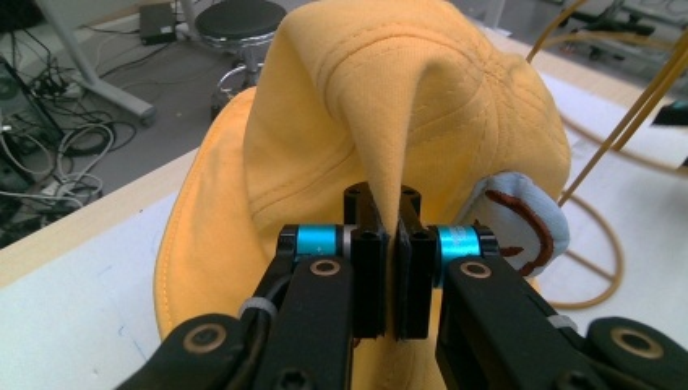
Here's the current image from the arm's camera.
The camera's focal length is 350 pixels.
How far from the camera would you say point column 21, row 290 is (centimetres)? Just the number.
32.6
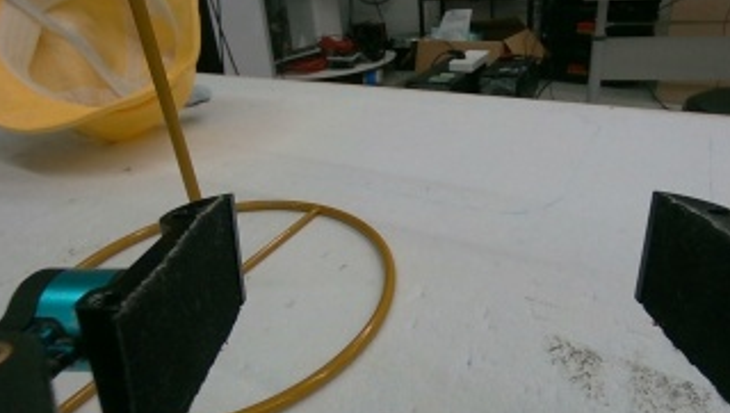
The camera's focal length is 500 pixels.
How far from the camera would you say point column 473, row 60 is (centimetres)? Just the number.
175.4
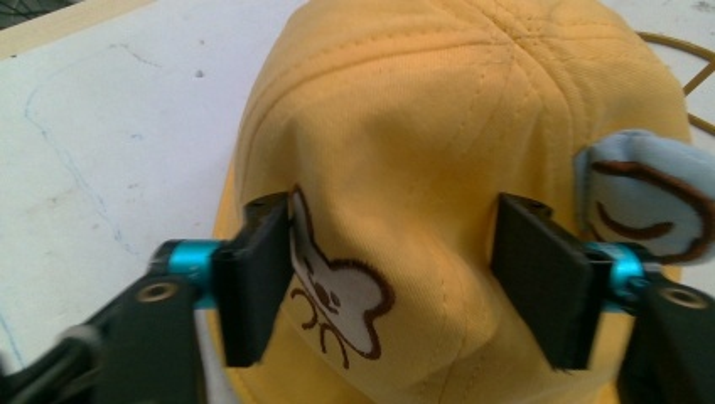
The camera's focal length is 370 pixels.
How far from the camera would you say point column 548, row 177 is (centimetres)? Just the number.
8.9
